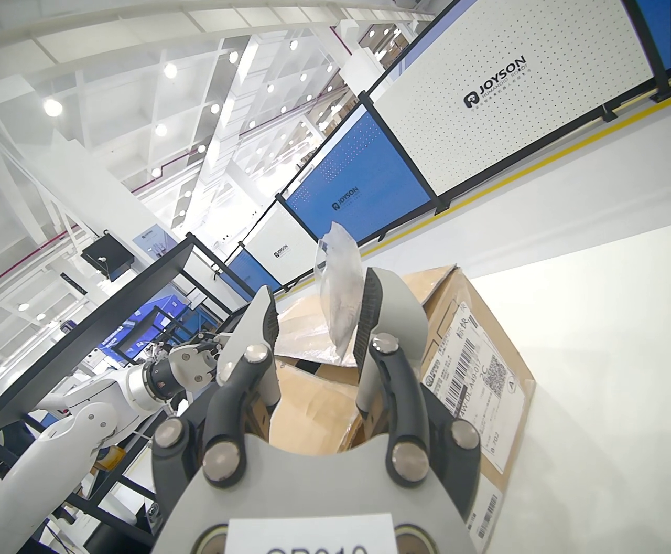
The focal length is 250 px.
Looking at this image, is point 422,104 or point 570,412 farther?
point 422,104

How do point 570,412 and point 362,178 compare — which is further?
point 362,178

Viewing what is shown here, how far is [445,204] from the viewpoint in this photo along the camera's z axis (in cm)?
225.1

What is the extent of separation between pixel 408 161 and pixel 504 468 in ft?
7.68

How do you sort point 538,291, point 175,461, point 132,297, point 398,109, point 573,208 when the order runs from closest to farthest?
point 175,461 → point 538,291 → point 132,297 → point 573,208 → point 398,109

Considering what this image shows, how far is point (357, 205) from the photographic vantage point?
264.3 centimetres

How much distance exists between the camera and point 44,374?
645 mm

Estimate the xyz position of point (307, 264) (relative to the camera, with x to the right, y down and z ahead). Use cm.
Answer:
(-24.2, -17.1, 342.4)

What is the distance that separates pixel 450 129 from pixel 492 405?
2.22 m

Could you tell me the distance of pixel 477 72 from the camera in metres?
1.55

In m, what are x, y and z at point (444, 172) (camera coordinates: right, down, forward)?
(1.007, -0.886, 2.080)

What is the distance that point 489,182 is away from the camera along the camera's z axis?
197.9cm

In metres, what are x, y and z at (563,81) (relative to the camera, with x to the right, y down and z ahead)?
(1.465, -1.218, 1.366)

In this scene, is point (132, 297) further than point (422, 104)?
No

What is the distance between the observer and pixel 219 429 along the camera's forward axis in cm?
6.8

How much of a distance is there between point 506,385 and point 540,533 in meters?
0.11

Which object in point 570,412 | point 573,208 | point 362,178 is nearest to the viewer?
point 570,412

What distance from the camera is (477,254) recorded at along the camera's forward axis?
1.45 meters

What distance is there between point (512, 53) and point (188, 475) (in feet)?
7.57

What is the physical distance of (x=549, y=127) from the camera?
5.090 feet

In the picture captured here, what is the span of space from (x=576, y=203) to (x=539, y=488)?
1.52 meters

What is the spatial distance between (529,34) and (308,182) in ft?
6.56

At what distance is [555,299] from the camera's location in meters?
0.30
